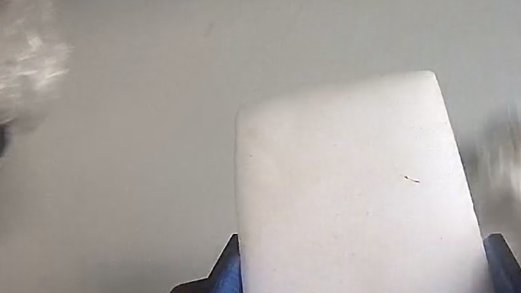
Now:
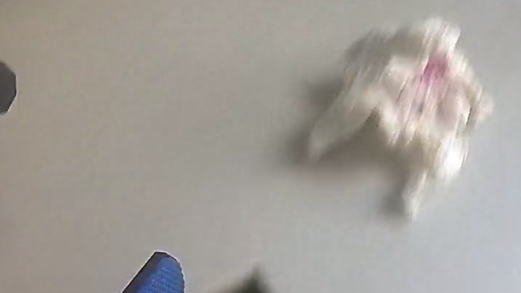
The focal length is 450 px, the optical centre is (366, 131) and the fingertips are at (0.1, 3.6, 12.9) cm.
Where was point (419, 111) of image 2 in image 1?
out of view
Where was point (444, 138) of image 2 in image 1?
out of view
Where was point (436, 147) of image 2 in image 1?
out of view
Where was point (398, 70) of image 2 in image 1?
out of view
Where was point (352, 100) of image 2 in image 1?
[493, 177]
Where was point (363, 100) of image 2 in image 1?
[505, 179]
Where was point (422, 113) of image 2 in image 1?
out of view
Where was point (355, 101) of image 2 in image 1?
[497, 179]
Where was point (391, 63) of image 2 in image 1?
out of view
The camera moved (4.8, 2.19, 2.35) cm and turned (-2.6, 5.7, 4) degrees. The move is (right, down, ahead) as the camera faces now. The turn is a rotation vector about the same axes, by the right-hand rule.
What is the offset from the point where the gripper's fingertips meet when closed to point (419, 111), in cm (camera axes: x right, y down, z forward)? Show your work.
In image 1: out of view, so can't triangulate
Depth ≈ 19.4 cm
Right of the camera = (x - centre x) × depth / focal length = (419 - 366) × 19.4 / 450 = 2.3 cm
Down from the camera = (y - centre y) × depth / focal length = (111 - 131) × 19.4 / 450 = -0.9 cm
Offset = (right, down, depth) - fingertips = (2.3, -0.9, 19.4) - (0.1, 3.6, 12.9) = (2.2, -4.5, 6.5) cm
Is that point where the fingertips would close? no
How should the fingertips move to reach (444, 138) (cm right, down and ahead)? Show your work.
In image 1: out of view, so can't triangulate
Depth ≈ 19.8 cm
Right of the camera = (x - centre x) × depth / focal length = (444 - 366) × 19.8 / 450 = 3.4 cm
Down from the camera = (y - centre y) × depth / focal length = (138 - 131) × 19.8 / 450 = 0.3 cm
Offset = (right, down, depth) - fingertips = (3.4, 0.3, 19.8) - (0.1, 3.6, 12.9) = (3.3, -3.3, 6.9) cm
Is that point where the fingertips would close? no
